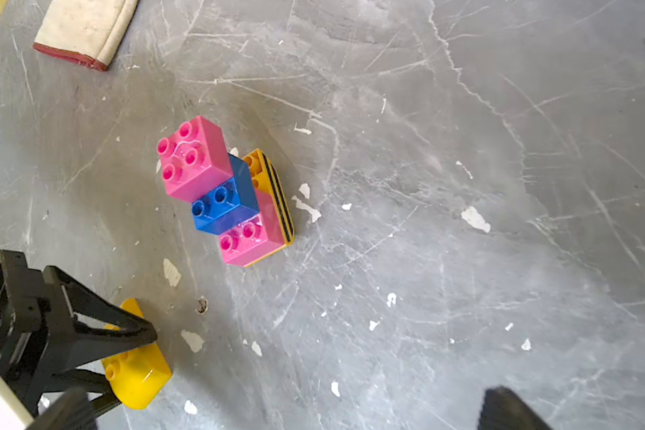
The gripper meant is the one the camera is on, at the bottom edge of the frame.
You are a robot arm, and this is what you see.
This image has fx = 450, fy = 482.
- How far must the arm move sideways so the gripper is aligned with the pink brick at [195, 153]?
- Left: 4.5 centimetres.
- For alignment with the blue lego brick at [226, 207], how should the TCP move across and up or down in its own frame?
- Left: 3.0 centimetres and down: 4.3 centimetres.
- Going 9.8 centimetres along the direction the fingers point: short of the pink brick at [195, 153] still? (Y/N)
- Y.
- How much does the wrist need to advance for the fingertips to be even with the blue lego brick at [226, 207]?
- 14.4 centimetres.
